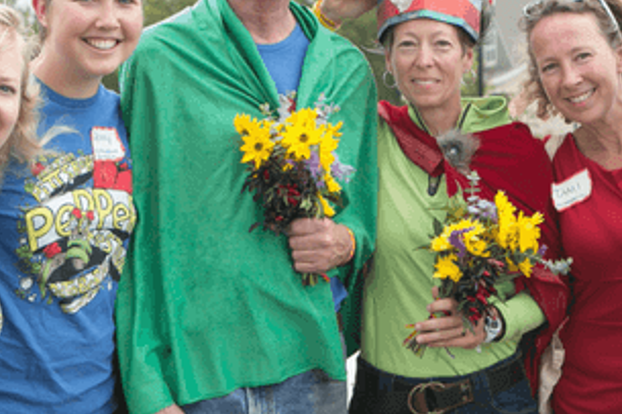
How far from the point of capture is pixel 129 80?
3137mm

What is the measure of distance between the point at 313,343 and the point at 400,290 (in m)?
0.38

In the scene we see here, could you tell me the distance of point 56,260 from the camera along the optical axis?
2.88m

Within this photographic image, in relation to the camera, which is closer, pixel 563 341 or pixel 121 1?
pixel 121 1

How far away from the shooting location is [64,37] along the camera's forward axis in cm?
289

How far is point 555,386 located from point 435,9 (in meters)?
1.45

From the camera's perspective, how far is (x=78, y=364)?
9.57 feet

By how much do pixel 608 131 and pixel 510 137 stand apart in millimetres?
361

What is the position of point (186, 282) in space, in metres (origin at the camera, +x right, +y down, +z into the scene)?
(-0.39, 0.23, 3.07)

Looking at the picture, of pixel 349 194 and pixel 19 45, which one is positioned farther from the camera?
pixel 349 194

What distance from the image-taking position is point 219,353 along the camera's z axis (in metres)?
3.06

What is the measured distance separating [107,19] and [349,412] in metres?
1.63

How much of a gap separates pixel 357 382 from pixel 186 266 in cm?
82

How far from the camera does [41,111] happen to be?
2.94m

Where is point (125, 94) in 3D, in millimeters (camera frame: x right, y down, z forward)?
(-603, -367, 3146)

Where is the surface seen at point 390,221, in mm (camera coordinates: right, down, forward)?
(282, 49, 3393)

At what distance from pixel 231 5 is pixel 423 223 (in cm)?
102

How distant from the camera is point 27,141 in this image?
110 inches

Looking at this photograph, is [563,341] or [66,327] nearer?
[66,327]

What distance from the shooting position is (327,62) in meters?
3.36

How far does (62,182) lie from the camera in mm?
2893
